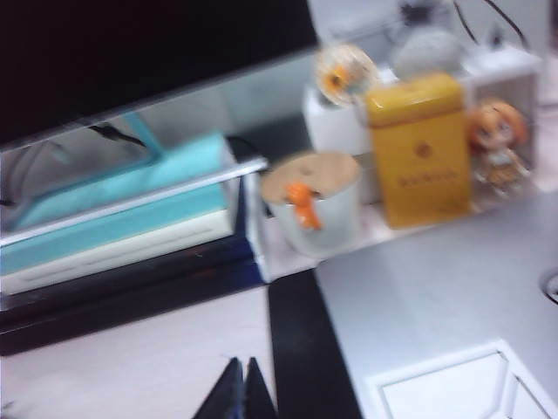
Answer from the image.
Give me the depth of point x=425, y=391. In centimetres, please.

23.8 centimetres.

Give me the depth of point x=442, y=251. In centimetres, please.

33.9 centimetres.

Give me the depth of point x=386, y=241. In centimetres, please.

37.1 centimetres.

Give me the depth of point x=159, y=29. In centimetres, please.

38.2 centimetres.

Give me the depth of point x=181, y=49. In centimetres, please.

39.4 centimetres.

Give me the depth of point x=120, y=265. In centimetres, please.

41.1 centimetres.

